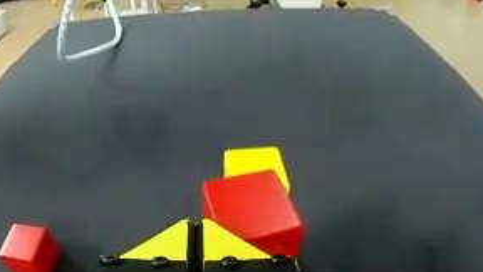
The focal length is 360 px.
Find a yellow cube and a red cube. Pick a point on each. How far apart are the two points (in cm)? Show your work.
Yellow cube: pixel (252, 158), depth ≈ 18.4 cm
Red cube: pixel (27, 251), depth ≈ 19.7 cm
Offset in the image plane ≈ 15.9 cm
Depth offset = 19.7 - 18.4 = 1.3 cm
Distance = sqrt(offset in the image plane^2 + depth offset^2) = sqrt(15.9^2 + 1.3^2) = 16.0 cm
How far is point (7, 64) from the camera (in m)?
2.409
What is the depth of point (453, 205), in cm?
23.3
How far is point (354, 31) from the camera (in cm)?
54.4
